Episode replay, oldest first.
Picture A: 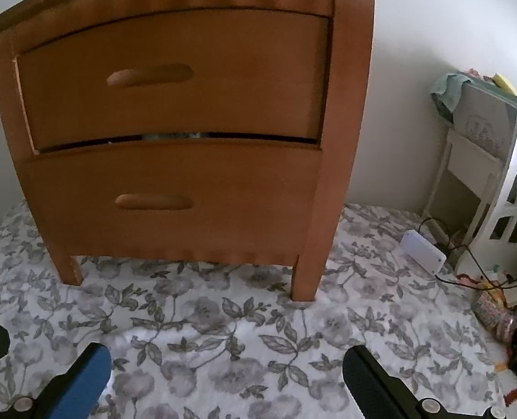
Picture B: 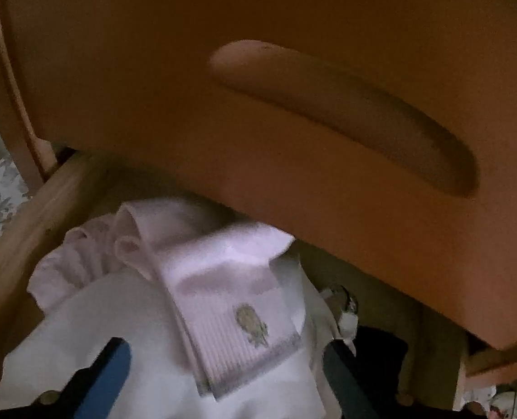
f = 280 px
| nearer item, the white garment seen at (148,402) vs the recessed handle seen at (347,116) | The recessed handle |
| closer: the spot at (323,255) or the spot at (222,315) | The spot at (222,315) |
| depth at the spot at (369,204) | 10 cm |
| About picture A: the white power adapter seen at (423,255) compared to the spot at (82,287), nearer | The spot at (82,287) |
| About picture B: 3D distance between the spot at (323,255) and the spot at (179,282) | 16 cm |
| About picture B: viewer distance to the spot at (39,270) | 15 cm |
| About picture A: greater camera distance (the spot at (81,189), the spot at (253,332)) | The spot at (253,332) |
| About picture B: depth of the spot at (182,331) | 12 cm |
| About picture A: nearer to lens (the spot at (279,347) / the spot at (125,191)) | The spot at (125,191) |
